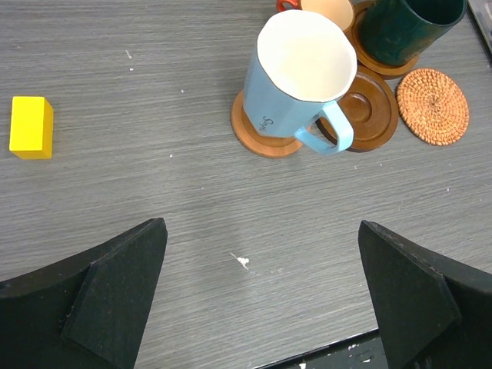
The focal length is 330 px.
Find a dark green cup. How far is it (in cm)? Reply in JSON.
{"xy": [404, 24], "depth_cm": 35.1}
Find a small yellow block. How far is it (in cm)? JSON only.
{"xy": [31, 131], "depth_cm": 28.4}
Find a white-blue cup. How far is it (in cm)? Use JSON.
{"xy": [302, 69], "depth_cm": 25.7}
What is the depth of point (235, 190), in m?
0.34
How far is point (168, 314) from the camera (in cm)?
30.2
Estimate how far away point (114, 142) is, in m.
0.32
